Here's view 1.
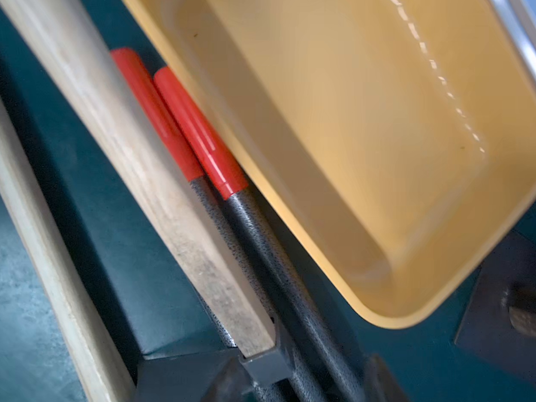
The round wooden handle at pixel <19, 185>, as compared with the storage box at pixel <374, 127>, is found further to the left in the image.
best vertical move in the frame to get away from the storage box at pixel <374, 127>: down
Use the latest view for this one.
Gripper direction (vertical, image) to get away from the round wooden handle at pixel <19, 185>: down.
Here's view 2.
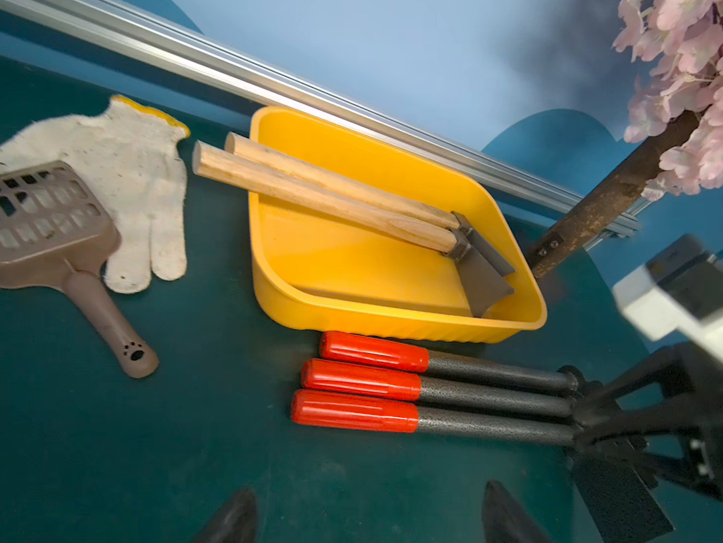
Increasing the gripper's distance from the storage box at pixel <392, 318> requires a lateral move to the left.
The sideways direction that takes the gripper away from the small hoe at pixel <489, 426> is left.
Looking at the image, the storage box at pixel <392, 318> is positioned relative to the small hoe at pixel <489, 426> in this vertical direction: up.
